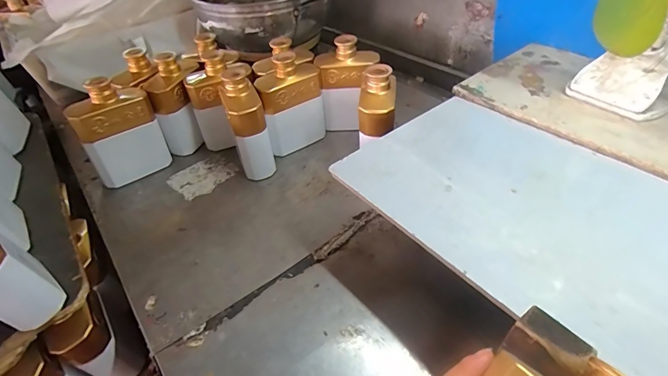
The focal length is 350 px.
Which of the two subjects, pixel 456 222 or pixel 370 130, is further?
pixel 370 130

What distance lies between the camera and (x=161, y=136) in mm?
608

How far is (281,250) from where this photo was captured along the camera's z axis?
19.20 inches

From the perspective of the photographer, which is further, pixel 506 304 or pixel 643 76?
pixel 643 76

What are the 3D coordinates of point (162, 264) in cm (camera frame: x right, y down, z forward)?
(-23.5, 10.5, 48.6)

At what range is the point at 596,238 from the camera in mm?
314

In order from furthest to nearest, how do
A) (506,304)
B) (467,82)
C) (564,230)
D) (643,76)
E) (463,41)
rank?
(463,41), (467,82), (643,76), (564,230), (506,304)

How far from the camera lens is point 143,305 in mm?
435

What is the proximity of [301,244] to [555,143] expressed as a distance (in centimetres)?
34.1

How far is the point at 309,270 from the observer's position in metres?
0.465

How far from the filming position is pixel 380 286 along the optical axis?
1.446 ft

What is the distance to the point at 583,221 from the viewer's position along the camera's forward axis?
0.332m

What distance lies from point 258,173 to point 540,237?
418 mm

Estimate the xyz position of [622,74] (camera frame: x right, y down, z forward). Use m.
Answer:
(0.347, -0.137, 0.427)

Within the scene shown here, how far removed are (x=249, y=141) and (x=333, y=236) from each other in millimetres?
196

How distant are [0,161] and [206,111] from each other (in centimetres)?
39.1

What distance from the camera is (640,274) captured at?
28.2 cm

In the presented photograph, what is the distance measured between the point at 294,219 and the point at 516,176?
0.298m

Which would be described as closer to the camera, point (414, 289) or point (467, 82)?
point (414, 289)

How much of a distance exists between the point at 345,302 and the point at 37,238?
442mm

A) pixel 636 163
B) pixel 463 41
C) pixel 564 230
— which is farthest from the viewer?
pixel 463 41

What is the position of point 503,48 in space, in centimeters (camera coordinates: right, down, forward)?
(30.2, -24.9, 63.3)

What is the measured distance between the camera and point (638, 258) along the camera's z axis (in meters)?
0.296
